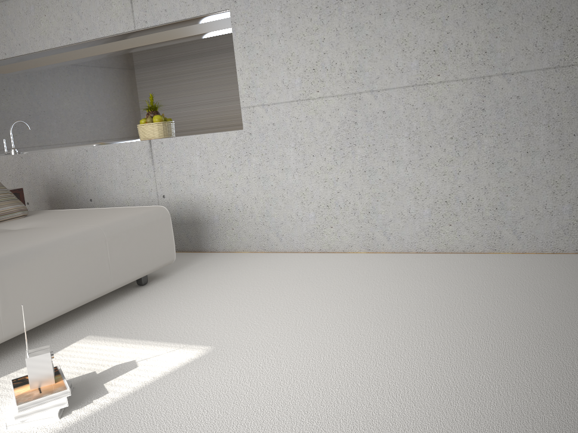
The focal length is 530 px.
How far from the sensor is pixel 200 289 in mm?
3504

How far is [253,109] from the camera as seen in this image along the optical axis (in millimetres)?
4132

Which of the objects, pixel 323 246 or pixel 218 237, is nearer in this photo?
pixel 323 246

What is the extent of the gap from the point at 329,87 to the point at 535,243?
1.77 m

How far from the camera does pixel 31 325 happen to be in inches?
110

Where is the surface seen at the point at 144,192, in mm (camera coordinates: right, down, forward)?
(-1299, -216, 4726)

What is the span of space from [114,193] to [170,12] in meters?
1.72

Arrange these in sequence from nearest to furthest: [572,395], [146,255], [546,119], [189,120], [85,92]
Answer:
[572,395] → [546,119] → [146,255] → [85,92] → [189,120]

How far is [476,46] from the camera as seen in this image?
11.1 feet

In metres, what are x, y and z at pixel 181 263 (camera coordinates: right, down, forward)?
(-0.86, 0.38, 4.26)

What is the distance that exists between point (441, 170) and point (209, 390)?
89.4 inches

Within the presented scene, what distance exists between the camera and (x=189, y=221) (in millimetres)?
4591

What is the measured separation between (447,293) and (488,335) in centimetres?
59

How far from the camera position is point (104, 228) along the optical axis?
10.9 ft

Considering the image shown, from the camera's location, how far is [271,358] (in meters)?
2.37

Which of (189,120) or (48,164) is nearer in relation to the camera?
(48,164)

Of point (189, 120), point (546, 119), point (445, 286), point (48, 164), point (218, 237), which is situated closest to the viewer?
point (445, 286)

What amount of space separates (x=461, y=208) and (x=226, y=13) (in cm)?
238

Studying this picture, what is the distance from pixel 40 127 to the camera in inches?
298

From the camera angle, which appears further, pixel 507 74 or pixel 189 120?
pixel 189 120

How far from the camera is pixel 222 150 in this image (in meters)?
4.32

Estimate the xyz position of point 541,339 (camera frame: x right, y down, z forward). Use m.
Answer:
(1.07, 0.52, 2.29)

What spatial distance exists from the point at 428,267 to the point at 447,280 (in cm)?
30
